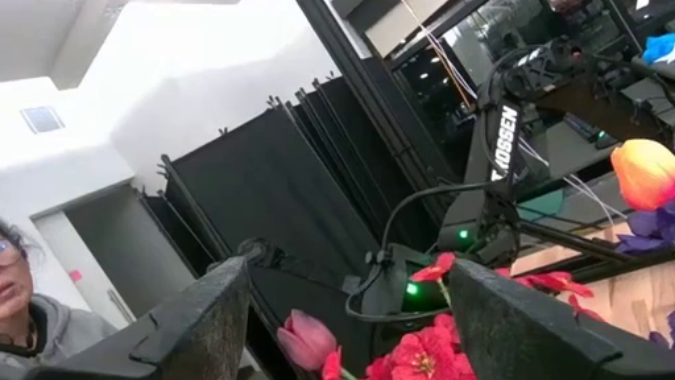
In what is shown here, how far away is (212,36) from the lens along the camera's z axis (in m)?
2.98

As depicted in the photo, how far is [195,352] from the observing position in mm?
68

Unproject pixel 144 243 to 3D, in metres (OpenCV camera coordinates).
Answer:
(-1.333, 0.368, 2.869)

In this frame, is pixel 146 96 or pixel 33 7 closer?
pixel 33 7

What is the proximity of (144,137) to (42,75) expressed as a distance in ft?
2.73

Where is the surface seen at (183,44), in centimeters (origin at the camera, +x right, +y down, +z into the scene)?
(-107.2, -101.4, 294.5)

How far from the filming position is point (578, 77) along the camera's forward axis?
513mm

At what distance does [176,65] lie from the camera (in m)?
2.93

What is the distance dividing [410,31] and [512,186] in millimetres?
3332

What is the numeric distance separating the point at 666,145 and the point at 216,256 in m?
2.38

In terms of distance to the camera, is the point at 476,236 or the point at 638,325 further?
the point at 638,325

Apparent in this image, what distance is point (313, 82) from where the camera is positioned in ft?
10.19

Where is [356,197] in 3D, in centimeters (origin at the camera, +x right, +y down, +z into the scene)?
(12.5, 5.0, 289.8)

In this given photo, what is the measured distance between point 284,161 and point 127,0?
58.07 inches

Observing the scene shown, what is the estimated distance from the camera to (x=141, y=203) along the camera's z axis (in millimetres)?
2908

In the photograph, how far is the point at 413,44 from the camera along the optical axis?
11.604 feet

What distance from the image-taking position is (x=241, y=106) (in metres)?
2.96

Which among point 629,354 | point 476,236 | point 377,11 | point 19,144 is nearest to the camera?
point 629,354

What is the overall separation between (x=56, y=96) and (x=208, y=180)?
147.0 centimetres

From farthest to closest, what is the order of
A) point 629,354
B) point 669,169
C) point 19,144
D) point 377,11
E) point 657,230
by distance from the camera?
point 377,11
point 19,144
point 669,169
point 657,230
point 629,354

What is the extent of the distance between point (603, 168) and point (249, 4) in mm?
2704

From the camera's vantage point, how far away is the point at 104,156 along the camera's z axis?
295.8 centimetres

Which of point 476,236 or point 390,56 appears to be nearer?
point 476,236
